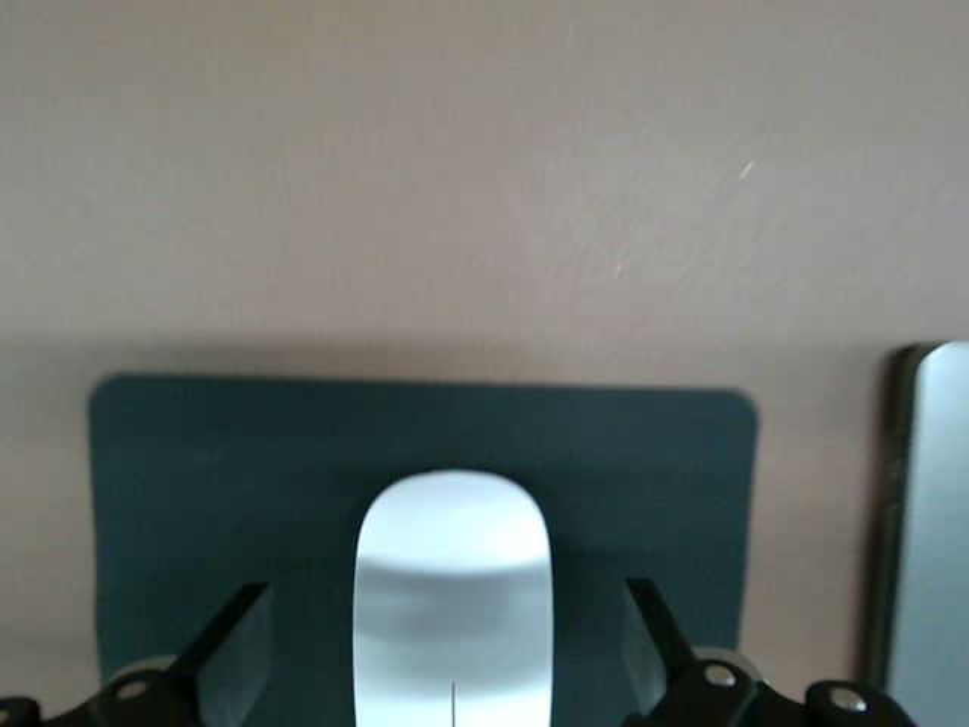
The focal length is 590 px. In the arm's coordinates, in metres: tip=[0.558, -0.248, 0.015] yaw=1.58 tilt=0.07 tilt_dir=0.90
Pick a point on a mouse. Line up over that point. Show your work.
Mouse: at (451, 614)
Where the gripper would land: (452, 576)
Error right in the image: about -0.001 m
Error up in the image: about -0.012 m
Image right, in the arm's axes = (cos(yaw), sin(yaw)) = (cos(1.58), sin(1.58)) = (-0.009, 1.000)
Image up, in the arm's axes = (-sin(yaw), cos(yaw)) = (-1.000, -0.009)
Move = error right * image right + error up * image up = -0.001 * (-0.009, 1.000) + (-0.012) * (-1.000, -0.009) = (0.012, -0.001) m
Target = tip + move = (0.558, -0.248) + (0.012, -0.001) = (0.570, -0.249) m
Distance to move = sqrt(0.012^2 + (-0.001)^2) = 0.012 m
Lined up already (within 0.02 m)? 0.012 < 0.02, so yes
